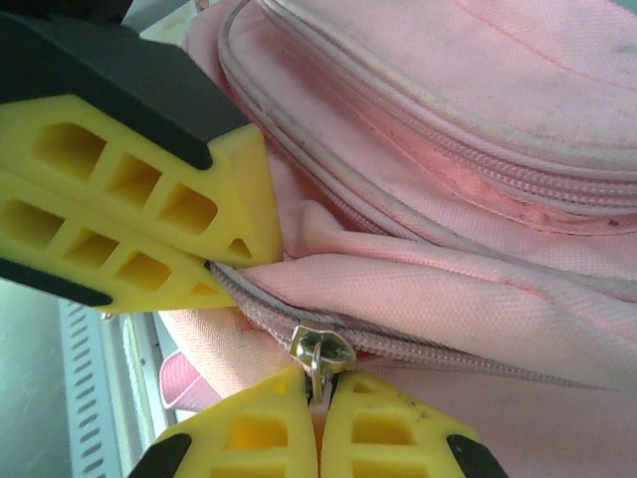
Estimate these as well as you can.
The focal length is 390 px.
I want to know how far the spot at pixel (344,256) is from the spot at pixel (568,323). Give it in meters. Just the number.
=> 0.043
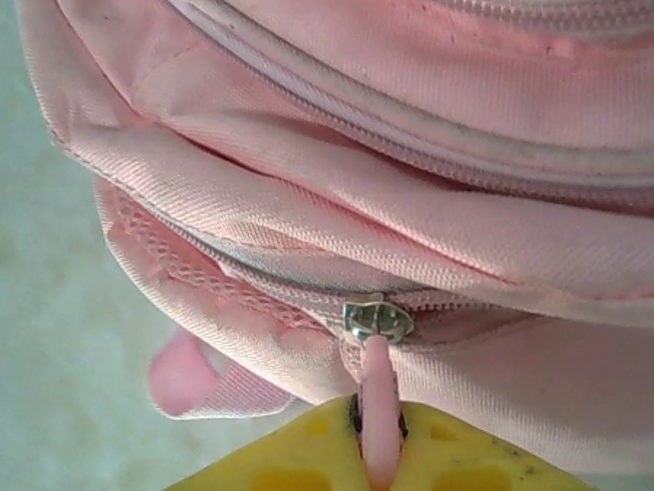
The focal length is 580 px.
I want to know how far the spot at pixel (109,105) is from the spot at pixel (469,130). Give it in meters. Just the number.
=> 0.091
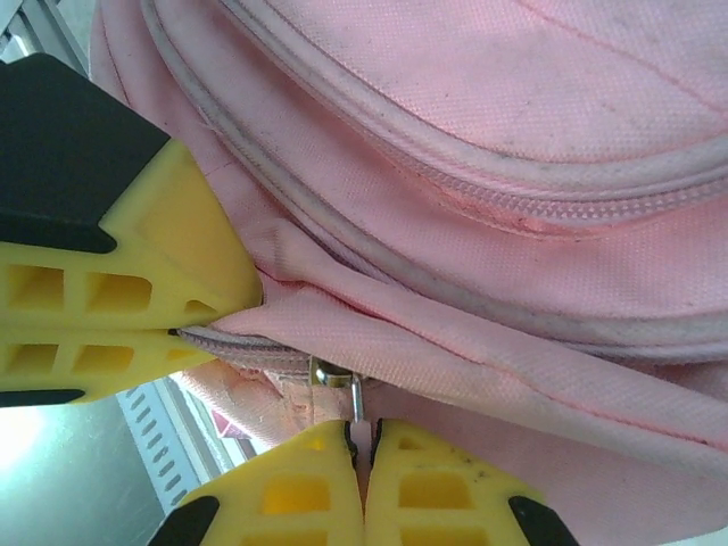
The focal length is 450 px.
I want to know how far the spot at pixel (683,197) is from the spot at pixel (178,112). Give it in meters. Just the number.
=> 0.122
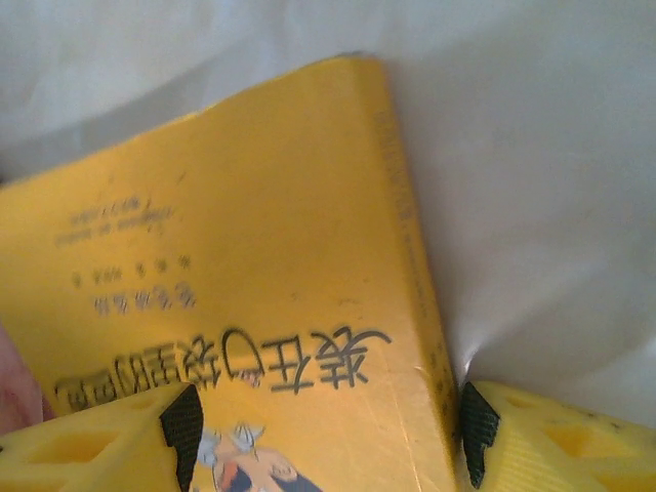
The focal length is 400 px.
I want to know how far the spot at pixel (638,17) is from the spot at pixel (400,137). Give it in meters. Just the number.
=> 0.040
